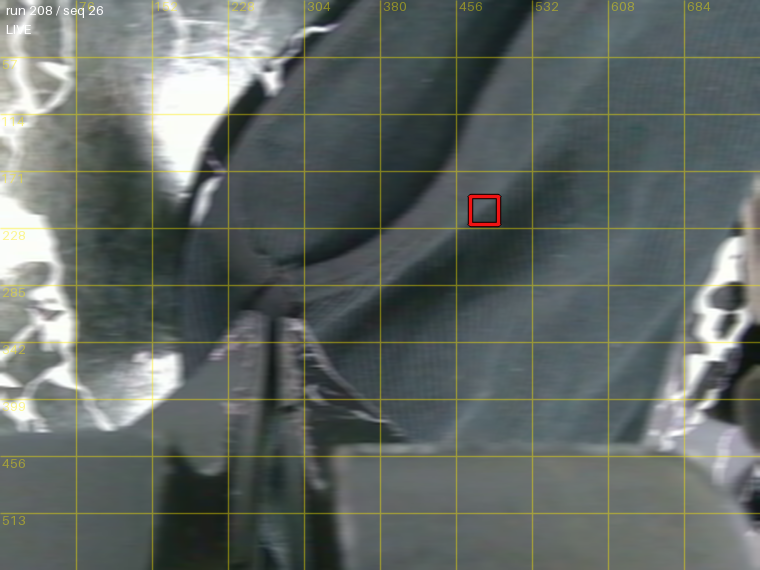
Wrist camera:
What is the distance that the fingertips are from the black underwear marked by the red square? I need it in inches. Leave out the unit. 2.4
